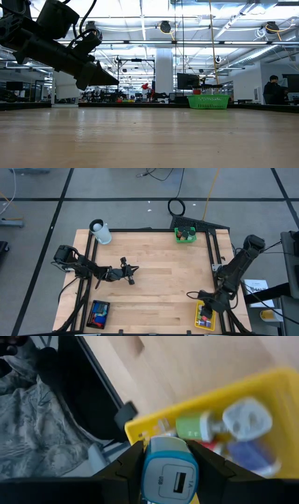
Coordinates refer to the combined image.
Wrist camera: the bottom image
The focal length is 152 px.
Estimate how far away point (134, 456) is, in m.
0.079
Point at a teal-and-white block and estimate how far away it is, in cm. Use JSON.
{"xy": [169, 471], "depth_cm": 7.6}
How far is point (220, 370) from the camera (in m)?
0.160
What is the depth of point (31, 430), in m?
0.512
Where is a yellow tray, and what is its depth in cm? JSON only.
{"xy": [140, 431], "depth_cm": 18.7}
